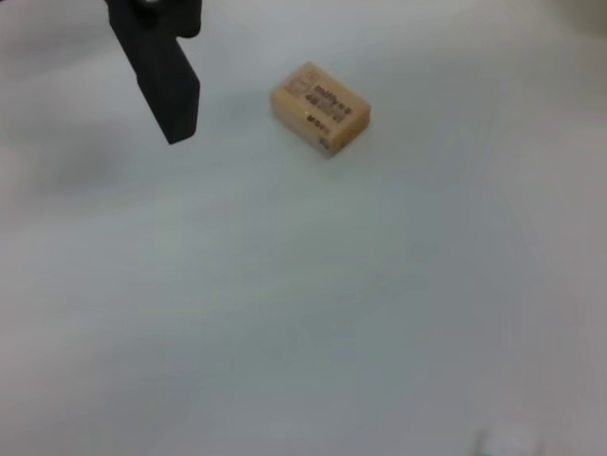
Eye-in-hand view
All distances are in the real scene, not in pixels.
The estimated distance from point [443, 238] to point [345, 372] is 6cm.
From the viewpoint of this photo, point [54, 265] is 24cm away.
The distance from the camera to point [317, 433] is 21cm.
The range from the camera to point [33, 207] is 25cm.
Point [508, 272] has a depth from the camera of 23cm.
